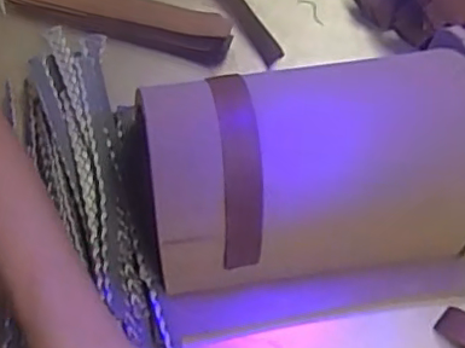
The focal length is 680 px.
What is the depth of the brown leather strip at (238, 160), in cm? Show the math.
Opposite edges: (231, 75), (247, 266)
Real size ≈ 10.8 cm
Apparent size = √((247 − 231)² + (266 − 75)²) = 192 px
Depth = focal length × real size / apparent size = 680 × 10.8 / 192 = 38.3 cm
